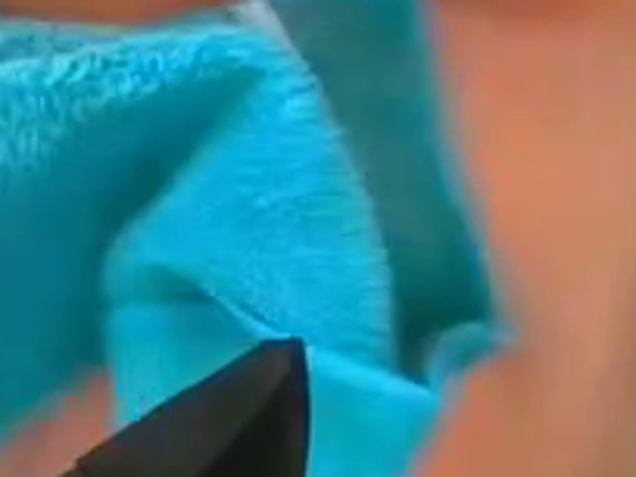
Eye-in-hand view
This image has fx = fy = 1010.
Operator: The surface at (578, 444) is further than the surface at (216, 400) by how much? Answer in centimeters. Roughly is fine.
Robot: 21 centimeters
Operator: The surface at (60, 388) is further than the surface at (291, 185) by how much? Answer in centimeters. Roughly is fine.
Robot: 5 centimeters
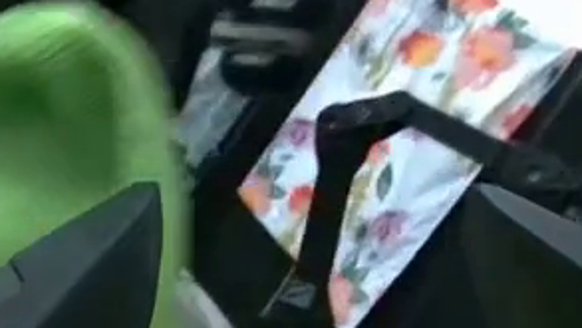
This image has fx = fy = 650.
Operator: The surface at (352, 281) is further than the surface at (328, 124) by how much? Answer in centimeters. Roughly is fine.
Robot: 181 centimeters
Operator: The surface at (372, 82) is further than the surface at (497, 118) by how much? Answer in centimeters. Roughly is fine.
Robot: 47 centimeters
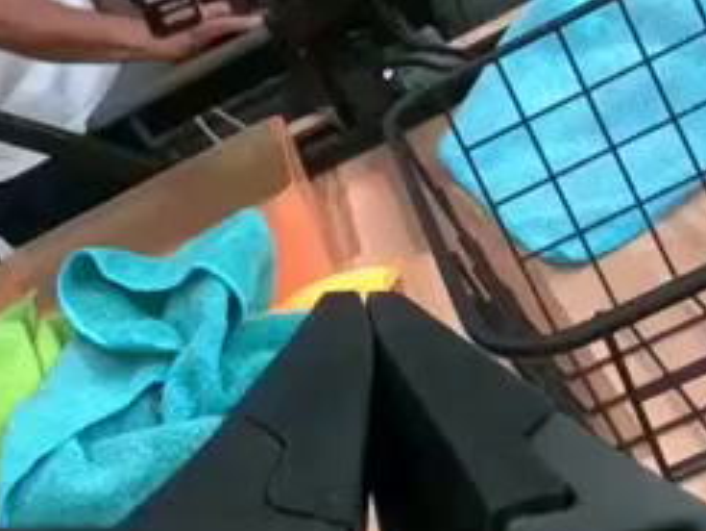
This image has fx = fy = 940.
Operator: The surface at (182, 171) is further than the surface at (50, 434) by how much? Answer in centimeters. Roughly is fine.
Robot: 29 centimeters
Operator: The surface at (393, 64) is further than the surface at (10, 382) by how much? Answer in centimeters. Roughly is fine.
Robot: 25 centimeters
